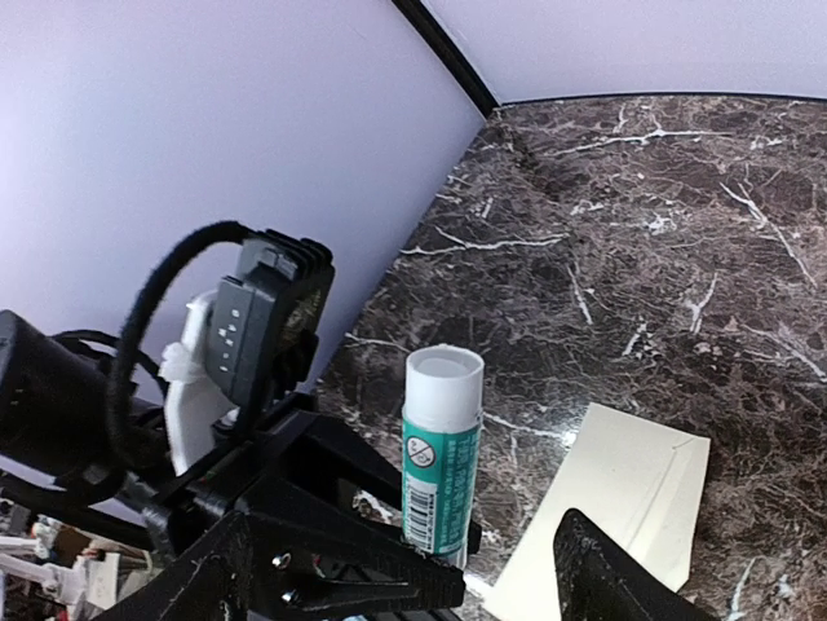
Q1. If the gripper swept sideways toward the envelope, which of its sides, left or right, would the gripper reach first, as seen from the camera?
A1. left

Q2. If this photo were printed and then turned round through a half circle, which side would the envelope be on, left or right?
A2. left

